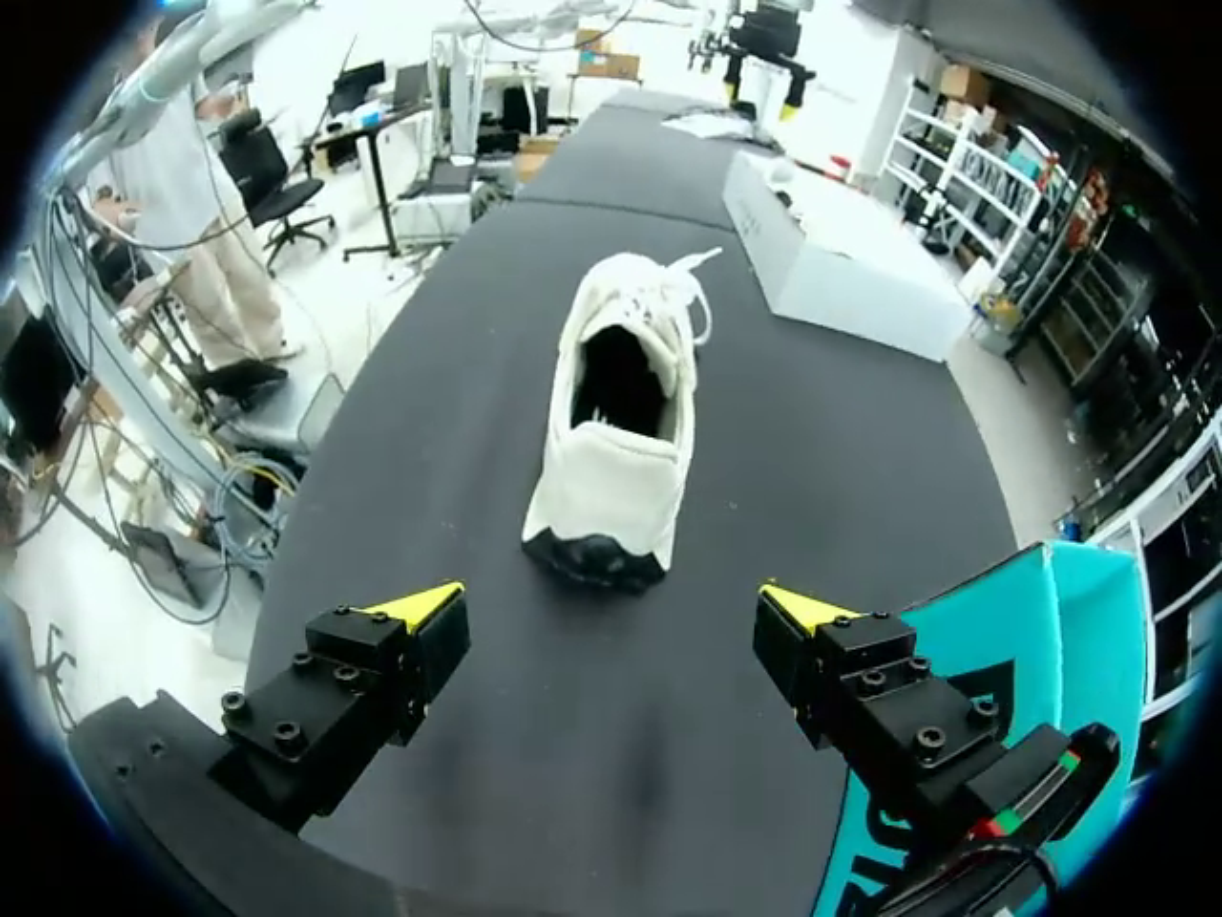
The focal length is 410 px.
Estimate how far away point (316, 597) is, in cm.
20.3
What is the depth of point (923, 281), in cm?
34.5
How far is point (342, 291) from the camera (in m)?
1.53
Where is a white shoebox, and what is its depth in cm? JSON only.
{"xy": [837, 266], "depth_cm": 34.6}
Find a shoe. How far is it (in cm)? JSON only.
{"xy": [621, 415], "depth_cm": 25.1}
